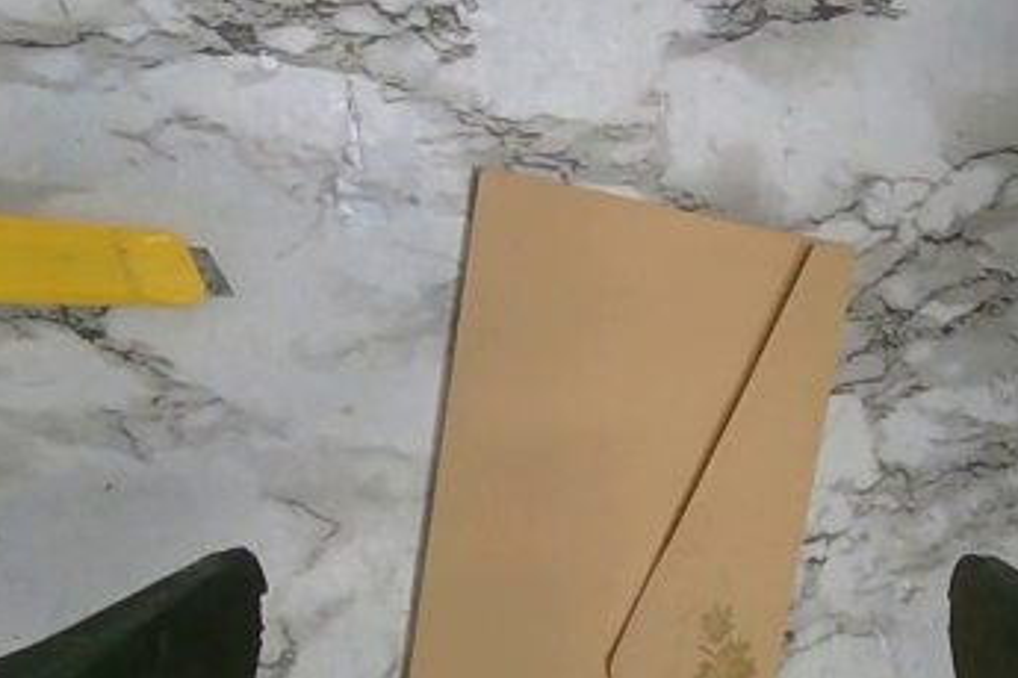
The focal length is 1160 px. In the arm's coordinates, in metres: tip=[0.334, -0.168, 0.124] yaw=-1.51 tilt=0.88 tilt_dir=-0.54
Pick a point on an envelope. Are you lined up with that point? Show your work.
Envelope: at (641, 369)
Where the gripper would land if lowered straight down: (321, 448)
Error right in the picture ≈ 0.078 m
Error up in the picture ≈ 0.010 m
Picture right, in the arm's axes = (cos(yaw), sin(yaw)) = (cos(-1.51), sin(-1.51)) = (0.061, -0.998)
Picture up, in the arm's axes = (-sin(yaw), cos(yaw)) = (0.998, 0.061)
Move = error right · picture right + error up · picture up = 0.078 · (0.061, -0.998) + 0.010 · (0.998, 0.061) = (0.015, -0.077) m
Target = tip + move = (0.334, -0.168) + (0.015, -0.077) = (0.349, -0.245) m
Distance to move = √(0.015² + (-0.077)²) = 0.078 m
Lined up (within 0.02 m)? 0.078 ≥ 0.02, so no
